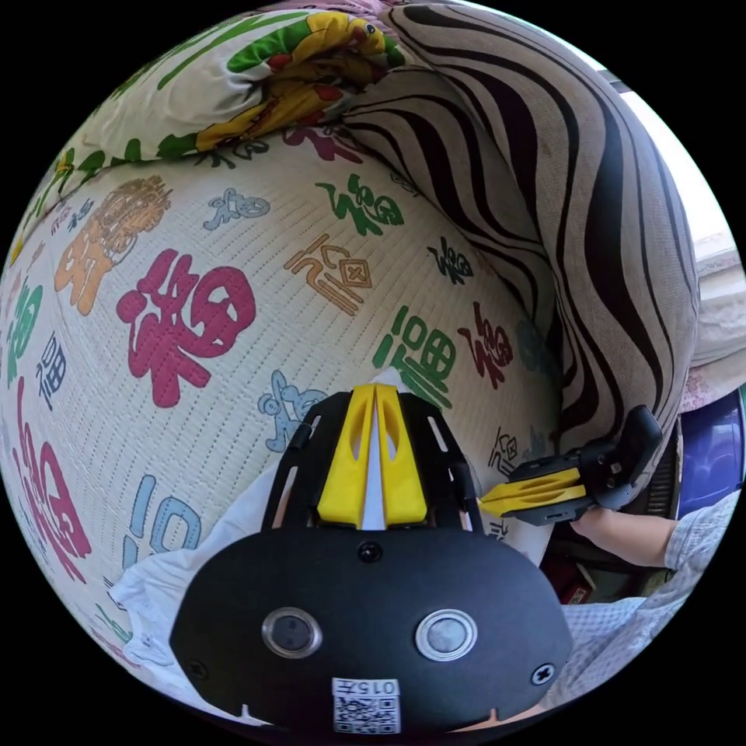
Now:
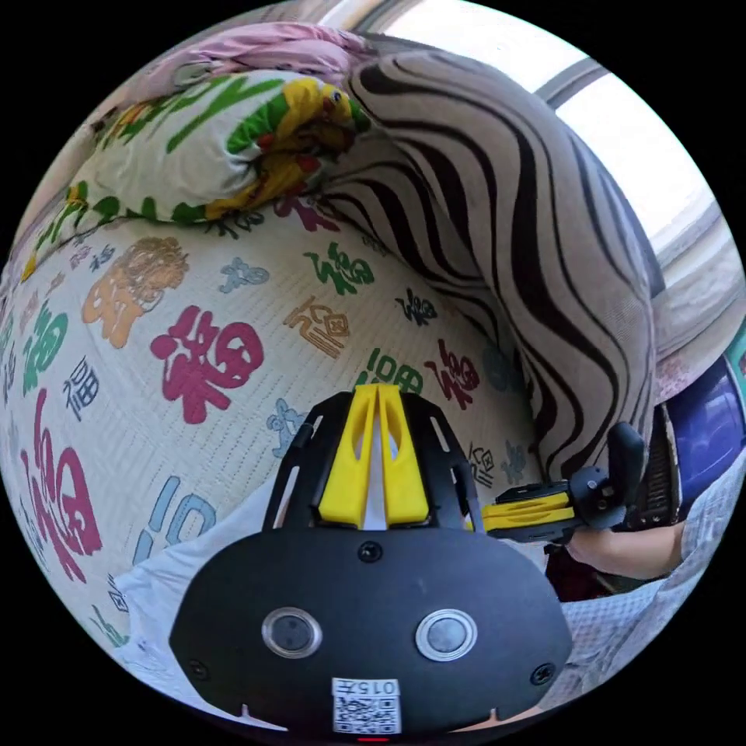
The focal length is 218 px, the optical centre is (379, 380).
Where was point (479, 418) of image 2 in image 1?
[509, 400]
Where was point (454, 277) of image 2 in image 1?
[497, 232]
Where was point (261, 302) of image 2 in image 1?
[256, 241]
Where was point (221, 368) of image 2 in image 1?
[199, 330]
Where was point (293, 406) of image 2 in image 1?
[293, 380]
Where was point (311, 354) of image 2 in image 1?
[321, 310]
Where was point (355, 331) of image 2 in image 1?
[378, 282]
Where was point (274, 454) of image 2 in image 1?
[268, 446]
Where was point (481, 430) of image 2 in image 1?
[509, 413]
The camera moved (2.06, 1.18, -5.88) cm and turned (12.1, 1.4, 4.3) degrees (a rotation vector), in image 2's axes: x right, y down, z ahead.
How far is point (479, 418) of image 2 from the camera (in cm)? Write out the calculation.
Same point in image 1: (509, 400)
Lens distortion: too large to triangulate
Depth: about 34.9 cm
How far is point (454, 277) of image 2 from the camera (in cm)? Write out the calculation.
Same point in image 1: (497, 232)
Lens distortion: too large to triangulate
Depth: about 38.2 cm
